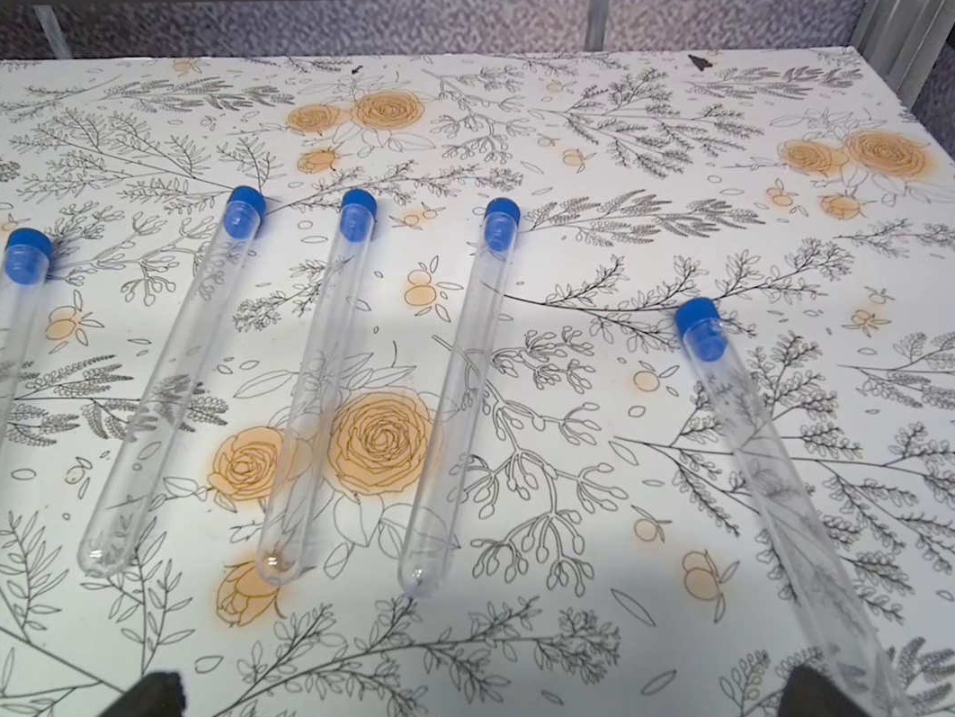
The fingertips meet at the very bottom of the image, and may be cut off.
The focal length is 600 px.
**Relative to where the hand is now, is the test tube at (131, 498) left or right?**
left

**Looking down the gripper's axis, how far ahead of the tips is the test tube at (131, 498)?**
approximately 0.085 m

